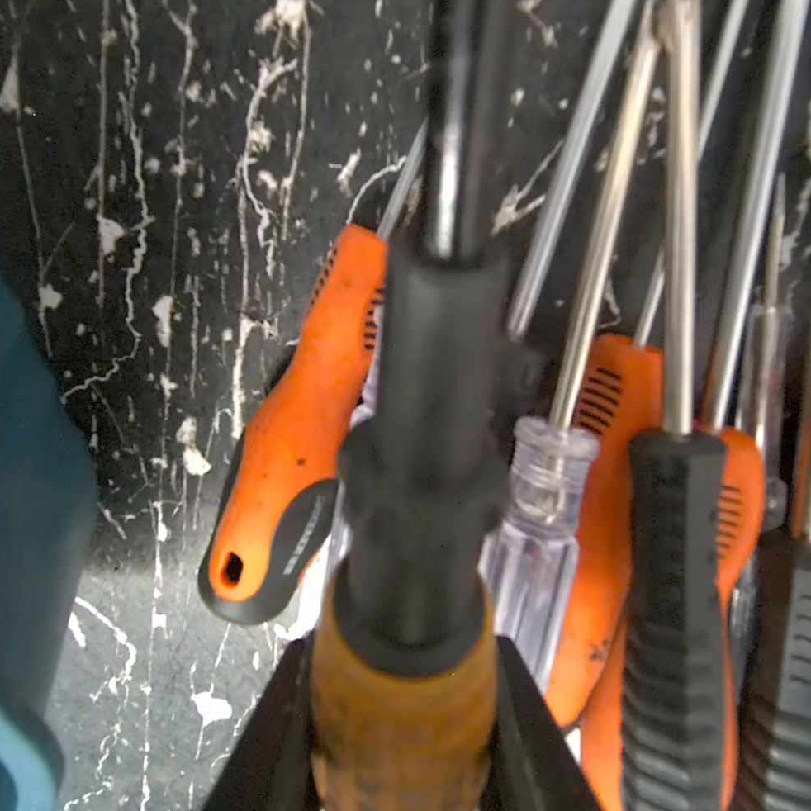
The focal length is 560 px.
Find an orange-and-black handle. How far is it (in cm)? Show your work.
Position in the image: (276, 509)
Opposite edges: (241, 623), (365, 230)
Apparent span = sqrt((365 - 241)^2 + (623 - 230)^2) = 412 px
Real span ≈ 8.0 cm
Distance from the camera = focal length * real span / apparent span = 560 * 8.0 / 412 = 10.9 cm
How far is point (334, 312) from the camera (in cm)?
10.6
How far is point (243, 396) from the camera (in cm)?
13.1
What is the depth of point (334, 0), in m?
0.106
